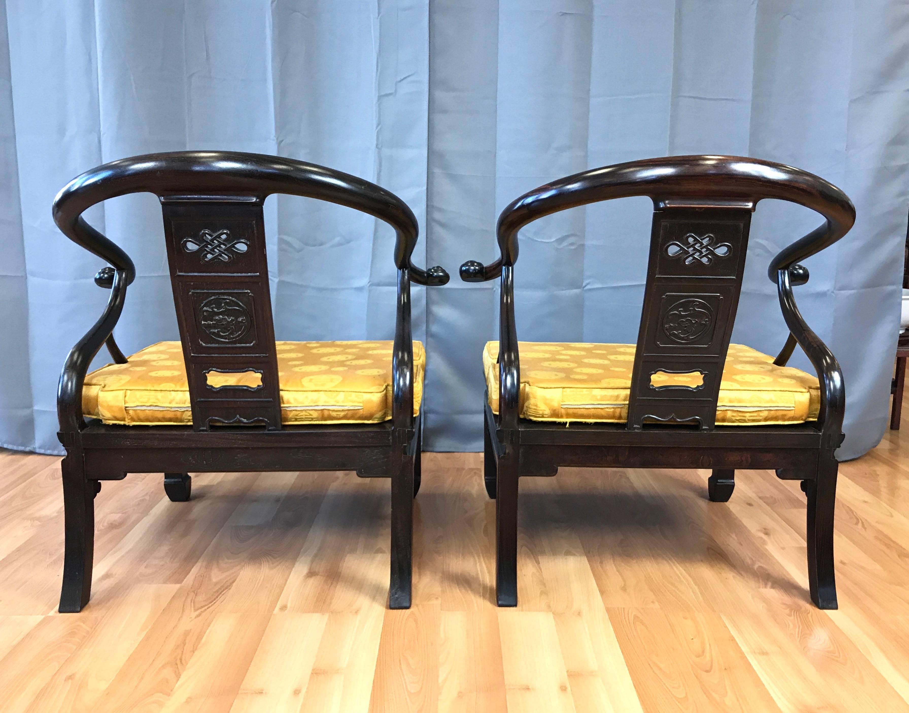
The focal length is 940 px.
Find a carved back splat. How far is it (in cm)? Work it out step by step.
Location: (223, 306)
Opposite edges: (206, 197), (241, 424)
Size in the image = sqrt((241 - 206)**2 + (424 - 197)**2) = 230 px
Real size ~ 40.8 cm
Distance = focal length * real size / size in the image = 940 * 40.8 / 230 = 166.7 cm
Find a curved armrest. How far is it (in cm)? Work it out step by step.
Location: (231, 183)
Opposite edges: (65, 186), (411, 211)
Size in the image = sqrt((411 - 65)**2 + (211 - 186)**2) = 347 px
Real size ~ 59.7 cm
Distance = focal length * real size / size in the image = 940 * 59.7 / 347 = 161.7 cm
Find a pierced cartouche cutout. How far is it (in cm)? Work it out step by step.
Location: (234, 379)
Opposite edges: (205, 378), (261, 380)
Size in the image = sqrt((261 - 205)**2 + (380 - 378)**2) = 56 px
Real size ~ 10.4 cm
Distance = focal length * real size / size in the image = 940 * 10.4 / 56 = 174.6 cm
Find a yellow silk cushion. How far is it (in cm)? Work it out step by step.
Location: (611, 385)
Opposite edges: (485, 374), (818, 393)
Size in the image = sqrt((818 - 485)**2 + (393 - 374)**2) = 334 px
Real size ~ 64.0 cm
Distance = focal length * real size / size in the image = 940 * 64.0 / 334 = 180.1 cm
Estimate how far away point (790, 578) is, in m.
1.956
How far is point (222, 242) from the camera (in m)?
1.633
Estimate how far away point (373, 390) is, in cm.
178.0
